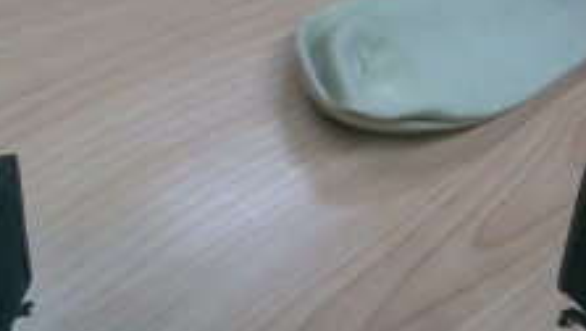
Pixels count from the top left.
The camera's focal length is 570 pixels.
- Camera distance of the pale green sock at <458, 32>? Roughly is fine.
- 24 cm.
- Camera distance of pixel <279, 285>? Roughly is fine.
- 15 cm.
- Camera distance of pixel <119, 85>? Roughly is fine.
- 19 cm.
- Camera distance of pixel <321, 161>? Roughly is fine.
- 18 cm.
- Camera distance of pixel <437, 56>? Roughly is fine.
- 23 cm.
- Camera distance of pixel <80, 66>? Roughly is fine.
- 19 cm.
